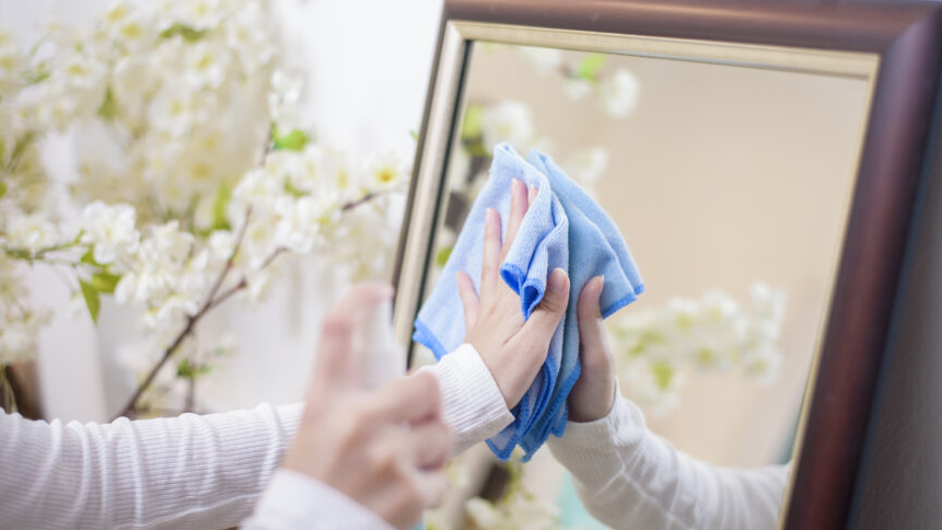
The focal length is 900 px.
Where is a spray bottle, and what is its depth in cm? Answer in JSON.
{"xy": [376, 376], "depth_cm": 49.4}
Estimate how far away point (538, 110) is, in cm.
75.1
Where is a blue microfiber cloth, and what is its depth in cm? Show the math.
Pixel: (527, 273)
Edge pixels: (508, 457), (545, 157)
Size in the image = sqrt((545 - 508)**2 + (457 - 157)**2) = 302 px
Physical size ~ 20.8 cm
Depth = focal length * physical size / size in the image = 900 * 20.8 / 302 = 62.0 cm
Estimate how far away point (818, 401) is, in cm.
57.2
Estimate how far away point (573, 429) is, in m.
0.644
